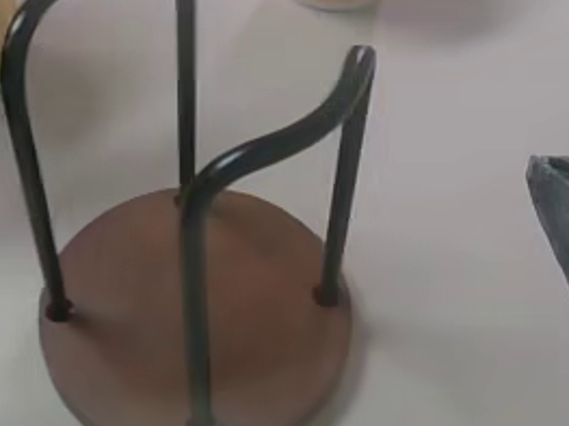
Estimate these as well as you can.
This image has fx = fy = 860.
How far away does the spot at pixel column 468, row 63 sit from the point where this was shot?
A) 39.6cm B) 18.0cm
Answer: A
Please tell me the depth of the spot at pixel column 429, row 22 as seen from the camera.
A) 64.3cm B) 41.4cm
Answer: B
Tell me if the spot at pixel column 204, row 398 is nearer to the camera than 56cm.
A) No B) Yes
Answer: B
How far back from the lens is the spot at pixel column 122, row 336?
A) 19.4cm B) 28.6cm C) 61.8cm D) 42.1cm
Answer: B
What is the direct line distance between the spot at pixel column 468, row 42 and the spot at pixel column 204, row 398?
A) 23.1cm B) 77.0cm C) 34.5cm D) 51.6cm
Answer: A
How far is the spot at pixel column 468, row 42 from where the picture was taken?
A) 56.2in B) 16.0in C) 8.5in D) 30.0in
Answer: B
